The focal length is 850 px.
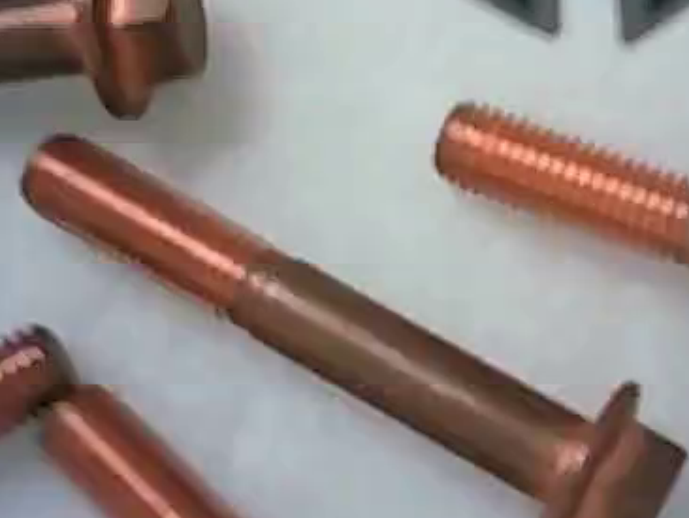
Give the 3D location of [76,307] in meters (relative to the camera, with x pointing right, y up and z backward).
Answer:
(-0.063, -0.012, -0.201)

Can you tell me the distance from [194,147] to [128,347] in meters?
0.051

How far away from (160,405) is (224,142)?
0.219 feet

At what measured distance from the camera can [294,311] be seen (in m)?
0.182

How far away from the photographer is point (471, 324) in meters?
0.208

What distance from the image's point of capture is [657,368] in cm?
21.3

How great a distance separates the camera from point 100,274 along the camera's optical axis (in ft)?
0.652

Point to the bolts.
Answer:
(362, 355)

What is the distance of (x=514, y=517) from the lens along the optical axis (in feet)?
0.731

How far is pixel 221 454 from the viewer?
0.214 metres

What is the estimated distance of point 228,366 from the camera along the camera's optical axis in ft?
0.680

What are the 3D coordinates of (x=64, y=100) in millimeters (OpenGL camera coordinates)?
(-62, 35, -186)

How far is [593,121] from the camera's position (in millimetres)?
195
